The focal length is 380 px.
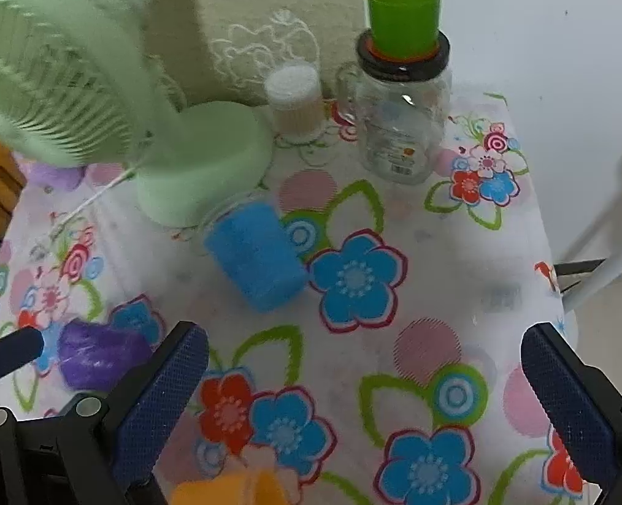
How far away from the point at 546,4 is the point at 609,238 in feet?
2.284

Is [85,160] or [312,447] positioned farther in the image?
[312,447]

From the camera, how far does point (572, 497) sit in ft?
0.648

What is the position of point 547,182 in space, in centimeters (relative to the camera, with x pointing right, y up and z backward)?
(40.3, 11.5, -54.8)

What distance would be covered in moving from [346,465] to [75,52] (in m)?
0.319

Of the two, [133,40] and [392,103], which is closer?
[133,40]

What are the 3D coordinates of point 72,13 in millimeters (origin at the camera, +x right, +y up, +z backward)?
(-128, 115, -135)

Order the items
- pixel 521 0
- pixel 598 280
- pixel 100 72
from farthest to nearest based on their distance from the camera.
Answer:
1. pixel 598 280
2. pixel 521 0
3. pixel 100 72

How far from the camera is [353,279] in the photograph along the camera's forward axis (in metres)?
0.320

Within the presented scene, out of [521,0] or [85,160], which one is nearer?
[85,160]

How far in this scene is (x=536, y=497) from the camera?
20.8 centimetres

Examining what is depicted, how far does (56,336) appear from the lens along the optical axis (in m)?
0.353

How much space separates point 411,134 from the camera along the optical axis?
28.1 centimetres

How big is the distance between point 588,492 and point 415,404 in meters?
0.180

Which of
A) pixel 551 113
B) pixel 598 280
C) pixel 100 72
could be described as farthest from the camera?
pixel 598 280

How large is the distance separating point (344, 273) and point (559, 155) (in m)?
0.426

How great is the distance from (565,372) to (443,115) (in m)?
0.255

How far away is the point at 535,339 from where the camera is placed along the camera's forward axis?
9.4cm

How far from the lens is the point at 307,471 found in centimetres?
25.8

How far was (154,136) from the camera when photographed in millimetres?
345

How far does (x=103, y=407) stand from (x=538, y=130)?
56.3 cm

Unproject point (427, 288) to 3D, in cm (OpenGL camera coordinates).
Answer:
(9.6, -3.1, -30.3)

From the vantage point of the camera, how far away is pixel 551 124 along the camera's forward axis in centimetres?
43.1
